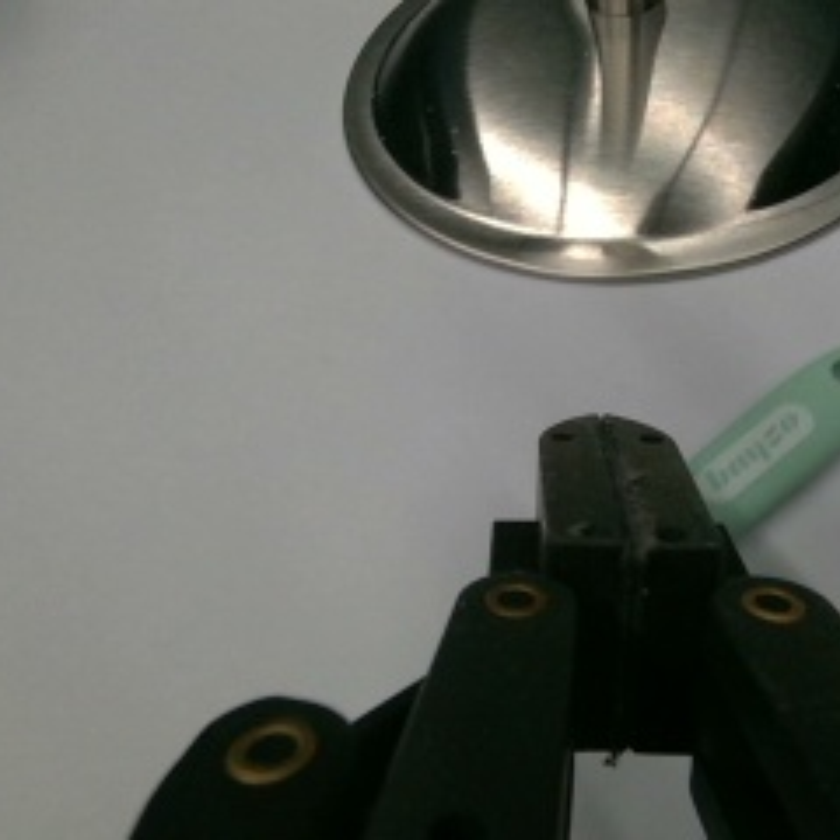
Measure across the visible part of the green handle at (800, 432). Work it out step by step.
Actual size ≈ 1.6 cm
Opposite edges: (767, 393), (826, 463)
Size in the image = sqrt((826 - 767)^2 + (463 - 393)^2) = 92 px
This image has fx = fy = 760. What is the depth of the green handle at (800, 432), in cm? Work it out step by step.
Depth = focal length * actual size / size in the image = 760 * 1.6 / 92 = 13.2 cm
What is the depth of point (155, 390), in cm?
15.9
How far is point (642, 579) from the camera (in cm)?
7.2
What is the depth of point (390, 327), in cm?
15.9
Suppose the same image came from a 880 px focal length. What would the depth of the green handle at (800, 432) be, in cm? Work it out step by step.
Depth = focal length * actual size / size in the image = 880 * 1.6 / 92 = 15.3 cm
